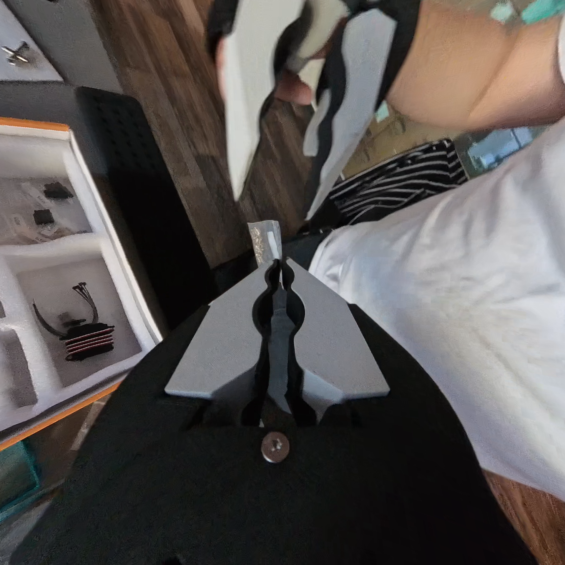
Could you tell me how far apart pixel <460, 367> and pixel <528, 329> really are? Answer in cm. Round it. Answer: 6
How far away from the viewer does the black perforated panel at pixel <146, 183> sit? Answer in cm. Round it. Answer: 42
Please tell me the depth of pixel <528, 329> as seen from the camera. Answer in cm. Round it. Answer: 17
